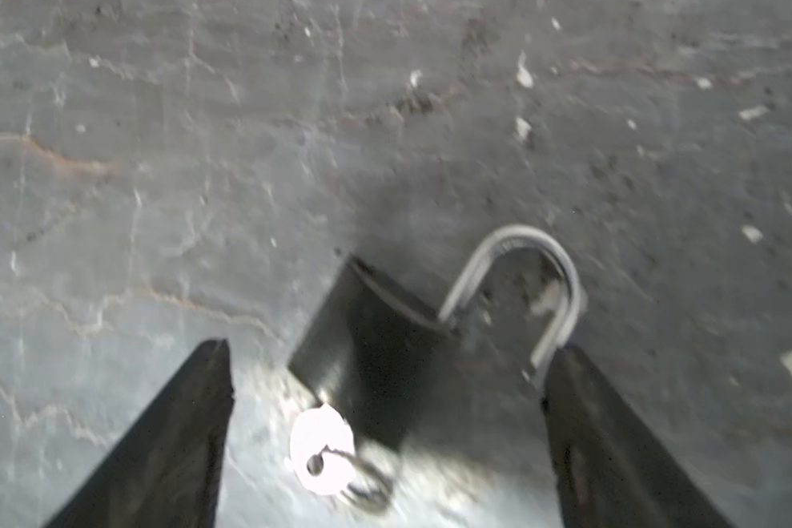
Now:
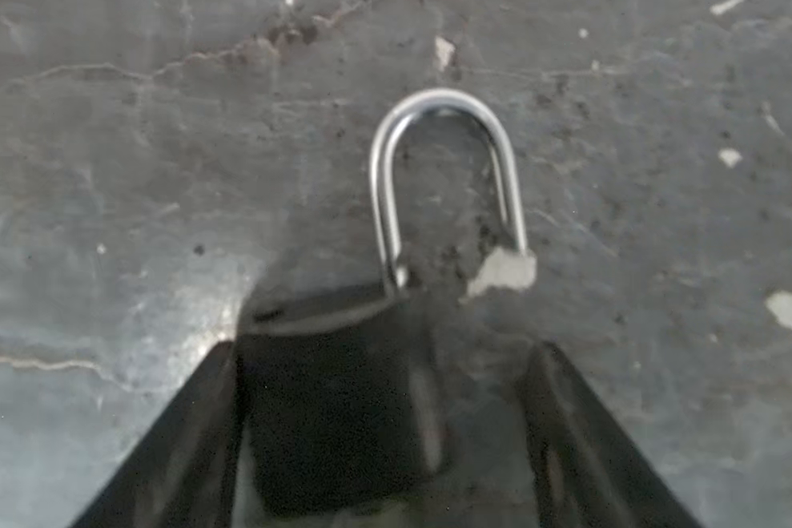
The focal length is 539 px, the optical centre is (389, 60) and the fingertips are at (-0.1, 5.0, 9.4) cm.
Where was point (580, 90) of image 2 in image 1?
[627, 167]
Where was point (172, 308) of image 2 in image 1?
[316, 291]
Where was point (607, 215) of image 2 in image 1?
[645, 267]
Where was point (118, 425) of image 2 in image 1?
[273, 368]
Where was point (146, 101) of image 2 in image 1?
[312, 143]
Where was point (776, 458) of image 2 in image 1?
[788, 494]
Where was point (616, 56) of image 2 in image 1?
[657, 144]
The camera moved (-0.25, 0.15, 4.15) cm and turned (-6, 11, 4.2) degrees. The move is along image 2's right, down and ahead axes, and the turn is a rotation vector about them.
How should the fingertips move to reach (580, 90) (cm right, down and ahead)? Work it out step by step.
Match in image 1: (627, 167)
Lens distortion: small
Without the rotation = (627, 167) rotated by (6, -11, -4.2) degrees = (514, 92)
Parallax in x = 514 - 580 = -66 px
Pixels from centre = 514 - 389 = 125 px
Depth = (focal length * move right - pixels from centre * move ahead) / parallax = (539 * (-0.25) - 125 * 4.15) / (-66) = (-134.75 - 518.75) / (-66) = -653.5 / (-66) = 9.9 cm
Right of the camera = (x - centre x) * depth / focal length = (580 - 389) * 9.9 / 539 = 3.5 cm
Down from the camera = (y - centre y) * depth / focal length = (90 - 60) * 9.9 / 539 = 0.6 cm
Offset = (right, down, depth) - fingertips = (3.5, 0.6, 9.9) - (-0.1, 5.0, 9.4) = (3.6, -4.4, 0.5) cm
Between the fingers? no
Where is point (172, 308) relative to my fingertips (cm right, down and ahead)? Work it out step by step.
Match in image 1: (316, 291)
Lens distortion: small
Without the rotation = (316, 291) rotated by (6, -11, -4.2) degrees = (227, 243)
Parallax in y = 243 - 308 = -65 px
Pixels from centre = 243 - 60 = 183 px
Depth = (focal length * move down - pixels from centre * move ahead) / parallax = (539 * 0.15 - 183 * 4.15) / (-65) = (80.85 - 759.45) / (-65) = -678.6 / (-65) = 10.4 cm
Right of the camera ~ -4.2 cm
Down from the camera ~ 4.5 cm
Offset = (right, down, depth) - fingertips = (-4.2, 4.5, 10.4) - (-0.1, 5.0, 9.4) = (-4.1, -0.5, 1.0) cm
Between the fingers? maybe
